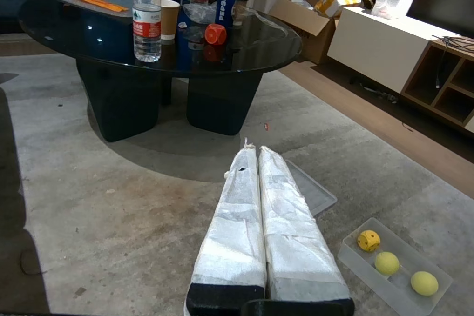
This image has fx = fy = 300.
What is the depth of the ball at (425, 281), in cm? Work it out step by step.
Physical size ≈ 6.7 cm
Opposite edges: (416, 291), (432, 275)
Size in the image = √((432 - 416)² + (291 - 275)²) = 23 px
Distance = focal length · physical size / size in the image = 300 · 6.7 / 23 = 87.4 cm
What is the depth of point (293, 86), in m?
1.914
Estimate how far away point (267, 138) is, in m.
1.389
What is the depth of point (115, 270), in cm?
79.1
